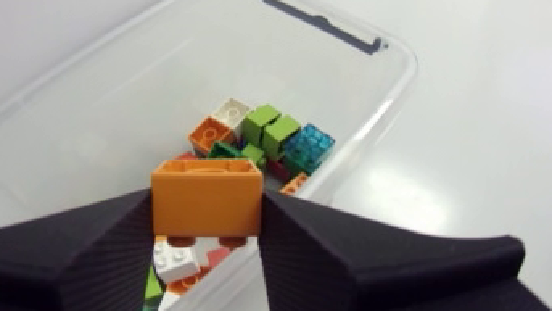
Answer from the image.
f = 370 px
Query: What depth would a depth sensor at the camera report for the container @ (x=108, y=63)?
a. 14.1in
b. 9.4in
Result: b
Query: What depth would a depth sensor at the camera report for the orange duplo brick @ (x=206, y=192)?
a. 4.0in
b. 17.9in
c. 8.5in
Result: a
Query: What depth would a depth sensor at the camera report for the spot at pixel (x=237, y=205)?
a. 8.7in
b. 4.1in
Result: b
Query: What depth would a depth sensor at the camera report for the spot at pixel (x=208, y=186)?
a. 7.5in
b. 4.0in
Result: b
